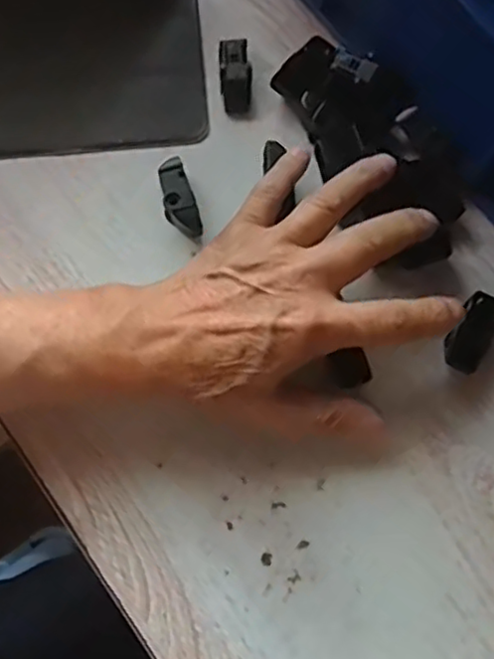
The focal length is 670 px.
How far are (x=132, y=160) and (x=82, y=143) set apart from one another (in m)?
0.035

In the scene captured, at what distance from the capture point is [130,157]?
40.3 centimetres

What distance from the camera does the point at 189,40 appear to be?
42.3cm

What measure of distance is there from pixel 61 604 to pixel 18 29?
41.1 centimetres

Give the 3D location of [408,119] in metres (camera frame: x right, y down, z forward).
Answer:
(0.091, -0.122, 0.399)

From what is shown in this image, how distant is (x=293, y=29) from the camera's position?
1.410 ft

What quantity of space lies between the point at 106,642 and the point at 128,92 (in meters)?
0.389

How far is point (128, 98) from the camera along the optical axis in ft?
1.356

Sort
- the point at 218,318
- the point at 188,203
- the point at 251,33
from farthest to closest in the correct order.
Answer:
the point at 251,33, the point at 188,203, the point at 218,318

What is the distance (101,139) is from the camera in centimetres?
40.8

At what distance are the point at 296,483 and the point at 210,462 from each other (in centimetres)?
4.8

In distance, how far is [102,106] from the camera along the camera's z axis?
0.412m

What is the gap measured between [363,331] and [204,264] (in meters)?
0.087

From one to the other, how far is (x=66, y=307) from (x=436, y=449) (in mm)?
213

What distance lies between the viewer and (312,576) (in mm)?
355

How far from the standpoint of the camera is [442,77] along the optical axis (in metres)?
0.383

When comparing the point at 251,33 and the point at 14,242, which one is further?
the point at 251,33

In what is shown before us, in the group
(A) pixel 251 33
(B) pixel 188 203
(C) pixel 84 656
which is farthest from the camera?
(C) pixel 84 656

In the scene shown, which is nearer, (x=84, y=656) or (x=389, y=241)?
(x=389, y=241)

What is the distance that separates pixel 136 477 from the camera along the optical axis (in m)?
0.360

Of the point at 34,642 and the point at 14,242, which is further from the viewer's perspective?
the point at 34,642

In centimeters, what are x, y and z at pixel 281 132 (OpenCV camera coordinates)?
(1.9, -12.2, 41.5)

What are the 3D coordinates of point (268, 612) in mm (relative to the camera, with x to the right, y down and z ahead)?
(10, 147, 350)
